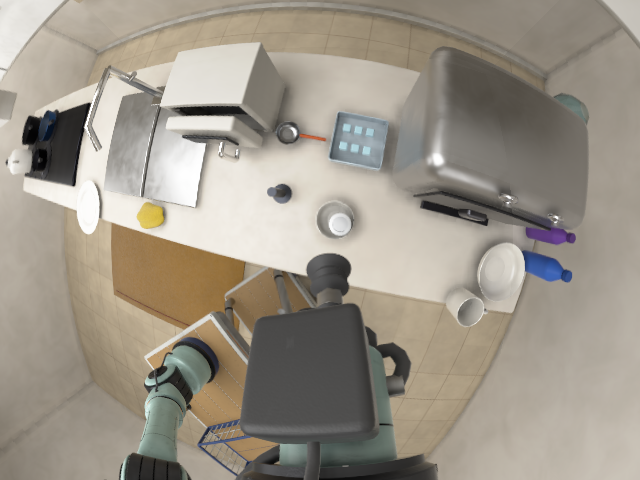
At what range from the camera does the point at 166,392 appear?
0.434m

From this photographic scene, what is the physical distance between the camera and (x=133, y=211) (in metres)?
0.745

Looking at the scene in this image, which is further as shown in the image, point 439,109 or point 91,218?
point 91,218

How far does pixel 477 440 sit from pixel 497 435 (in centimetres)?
26.7

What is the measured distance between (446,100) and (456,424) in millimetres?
2683

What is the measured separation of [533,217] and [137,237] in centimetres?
247.4

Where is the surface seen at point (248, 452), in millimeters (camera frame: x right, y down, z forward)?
(-309, 919, 749)

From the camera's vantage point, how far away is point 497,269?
0.621 meters

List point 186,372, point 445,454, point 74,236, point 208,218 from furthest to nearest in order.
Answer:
point 74,236 → point 445,454 → point 208,218 → point 186,372

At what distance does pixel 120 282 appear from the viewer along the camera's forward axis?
1.864 m

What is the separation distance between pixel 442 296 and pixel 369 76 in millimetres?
686

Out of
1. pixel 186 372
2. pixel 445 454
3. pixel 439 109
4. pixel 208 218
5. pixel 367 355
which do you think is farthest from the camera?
pixel 445 454

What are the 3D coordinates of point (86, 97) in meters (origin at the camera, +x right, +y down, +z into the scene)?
(-1.240, -0.756, 0.714)

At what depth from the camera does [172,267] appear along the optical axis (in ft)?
5.723

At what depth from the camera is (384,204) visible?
2.117 feet

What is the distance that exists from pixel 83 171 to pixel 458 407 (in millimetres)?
3229

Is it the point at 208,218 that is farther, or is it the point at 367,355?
the point at 208,218

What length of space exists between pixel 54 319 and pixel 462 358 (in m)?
4.792

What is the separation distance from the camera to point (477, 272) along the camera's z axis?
0.638 meters

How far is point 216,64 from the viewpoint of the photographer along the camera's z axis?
416 millimetres

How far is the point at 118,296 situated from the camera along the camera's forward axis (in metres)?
1.897

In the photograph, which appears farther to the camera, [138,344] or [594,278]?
[138,344]

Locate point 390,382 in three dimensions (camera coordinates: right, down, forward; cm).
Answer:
(2.5, 5.1, 7.5)
